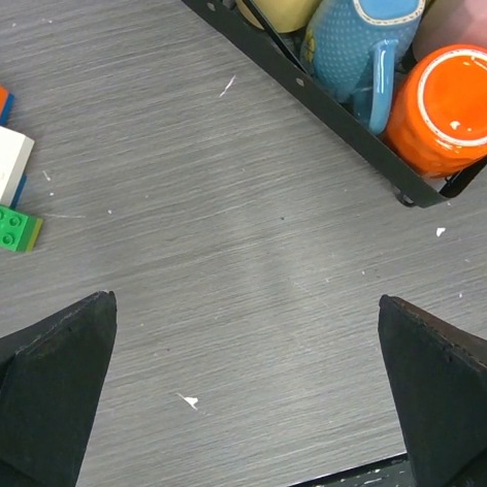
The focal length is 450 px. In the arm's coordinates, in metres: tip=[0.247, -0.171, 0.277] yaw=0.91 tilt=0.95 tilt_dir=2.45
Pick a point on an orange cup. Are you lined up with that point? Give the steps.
Orange cup: at (452, 121)
Where the gripper would land if lowered vertically: (236, 290)
Offset right in the picture: about 0.148 m
Offset up in the picture: about 0.120 m
Picture right, in the arm's axes = (cos(yaw), sin(yaw)) = (cos(0.91), sin(0.91)) = (0.614, 0.790)
Picture up, in the arm's axes = (-sin(yaw), cos(yaw)) = (-0.790, 0.614)
Move = offset right * picture right + offset up * picture up = 0.148 * (0.614, 0.790) + 0.120 * (-0.790, 0.614) = (-0.004, 0.191) m
Target = tip + move = (0.247, -0.171) + (-0.004, 0.191) = (0.243, 0.020) m
Distance to move = sqrt((-0.004)^2 + 0.191^2) = 0.191 m
Lined up (within 0.02 m)? 0.191 >= 0.02, so no
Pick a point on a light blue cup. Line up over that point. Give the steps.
Light blue cup: at (361, 30)
Where the gripper would land if lowered vertically: (236, 290)
Offset right in the picture: about 0.082 m
Offset up in the picture: about 0.179 m
Picture right, in the arm's axes = (cos(yaw), sin(yaw)) = (cos(0.91), sin(0.91)) = (0.614, 0.790)
Picture up, in the arm's axes = (-sin(yaw), cos(yaw)) = (-0.790, 0.614)
Move = offset right * picture right + offset up * picture up = 0.082 * (0.614, 0.790) + 0.179 * (-0.790, 0.614) = (-0.091, 0.175) m
Target = tip + move = (0.247, -0.171) + (-0.091, 0.175) = (0.156, 0.004) m
Distance to move = sqrt((-0.091)^2 + 0.175^2) = 0.197 m
Lined up before the move (within 0.02 m)? 0.197 >= 0.02, so no
